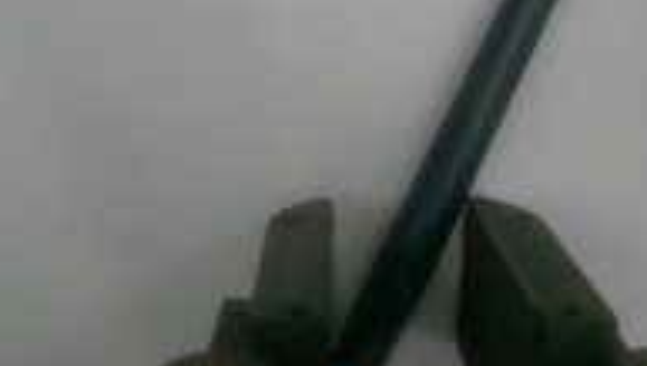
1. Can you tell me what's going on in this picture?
A dark, slender rod lies at a slant across a plain grey surface, passing between the two dark fingers of a gripper.
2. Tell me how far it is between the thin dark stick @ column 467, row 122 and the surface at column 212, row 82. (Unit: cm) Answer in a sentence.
The thin dark stick @ column 467, row 122 and the surface at column 212, row 82 sit about 3.7 cm from each other.
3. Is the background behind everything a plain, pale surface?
Yes, plain pale grey.
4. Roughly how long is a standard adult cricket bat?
A little under one metre.
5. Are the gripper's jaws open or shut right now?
Open.
